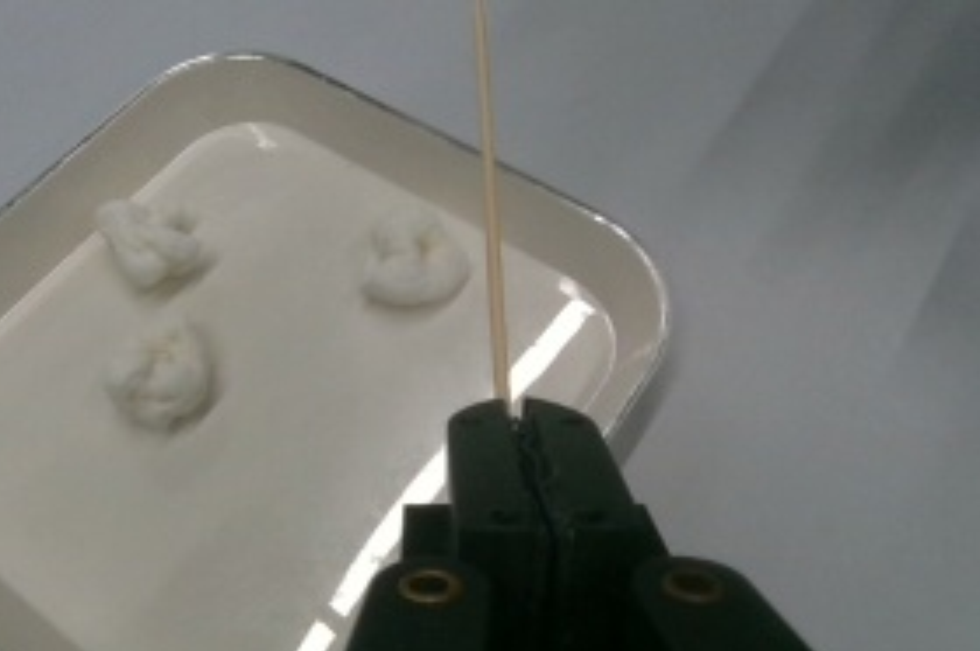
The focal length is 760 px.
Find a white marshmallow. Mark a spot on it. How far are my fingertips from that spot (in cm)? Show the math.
Where the fingertips would meet: pixel (499, 470), depth: about 11.4 cm
White marshmallow: pixel (414, 271), depth: about 17.8 cm
Ahead = object depth - fingertip depth = 17.8 - 11.4 = 6.4 cm
Right of the fingertips: about -1.4 cm
Down from the fingertips: about -4.2 cm
Total distance = sqrt(ahead^2 + right^2 + down^2) = sqrt(6.4^2 + (-1.4)^2 + (-4.2)^2) = 7.8 cm
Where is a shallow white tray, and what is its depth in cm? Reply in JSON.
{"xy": [152, 561], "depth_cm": 16.3}
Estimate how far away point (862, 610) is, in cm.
15.5
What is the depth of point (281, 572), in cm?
16.1
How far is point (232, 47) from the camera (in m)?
0.233
